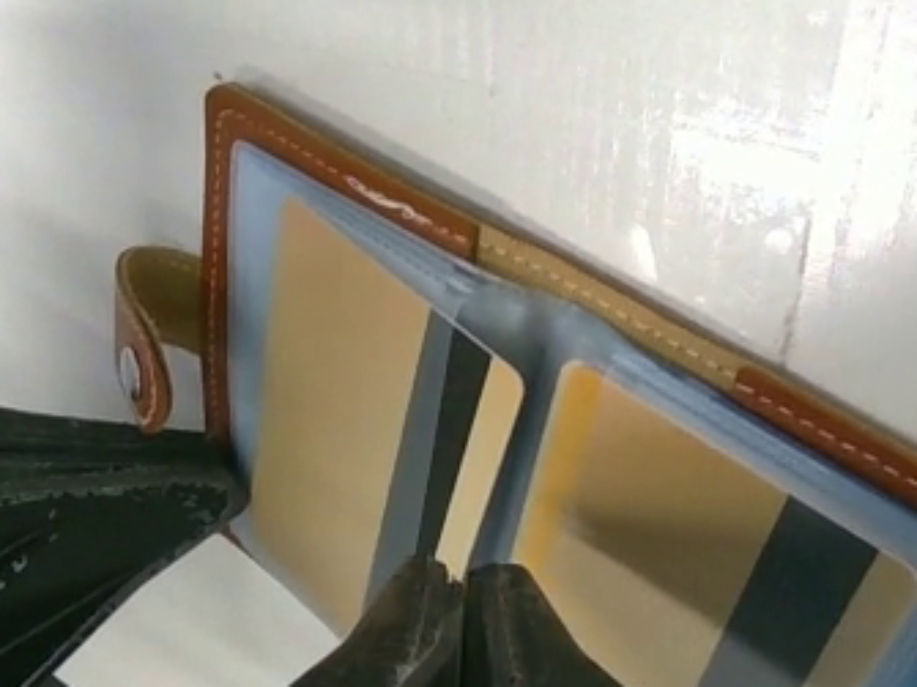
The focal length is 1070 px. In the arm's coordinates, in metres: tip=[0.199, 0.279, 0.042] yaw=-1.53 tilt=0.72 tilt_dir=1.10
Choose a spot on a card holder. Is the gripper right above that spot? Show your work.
Card holder: at (431, 387)
Where the gripper would land: (577, 516)
Error right in the picture: about -0.029 m
Error up in the picture: about 0.013 m
Picture right, in the arm's axes = (cos(yaw), sin(yaw)) = (cos(-1.53), sin(-1.53)) = (0.041, -0.999)
Picture up, in the arm's axes = (-sin(yaw), cos(yaw)) = (0.999, 0.041)
Move = error right * picture right + error up * picture up = -0.029 * (0.041, -0.999) + 0.013 * (0.999, 0.041) = (0.012, 0.030) m
New position = tip + move = (0.199, 0.279) + (0.012, 0.030) = (0.211, 0.309) m
Distance to move = sqrt(0.012^2 + 0.030^2) = 0.032 m
Lined up (within 0.02 m)? 0.032 >= 0.02, so no
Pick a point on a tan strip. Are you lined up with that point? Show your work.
Tan strip: at (644, 524)
Where the gripper would land: (577, 516)
Error right in the picture: about 0.011 m
Error up in the picture: about 0.004 m
Picture right, in the arm's axes = (cos(yaw), sin(yaw)) = (cos(-1.53), sin(-1.53)) = (0.041, -0.999)
Picture up, in the arm's axes = (-sin(yaw), cos(yaw)) = (0.999, 0.041)
Move = error right * picture right + error up * picture up = 0.011 * (0.041, -0.999) + 0.004 * (0.999, 0.041) = (0.004, -0.011) m
New position = tip + move = (0.199, 0.279) + (0.004, -0.011) = (0.203, 0.268) m
Distance to move = sqrt(0.004^2 + (-0.011)^2) = 0.012 m
Lined up (within 0.02 m)? 0.012 < 0.02, so yes
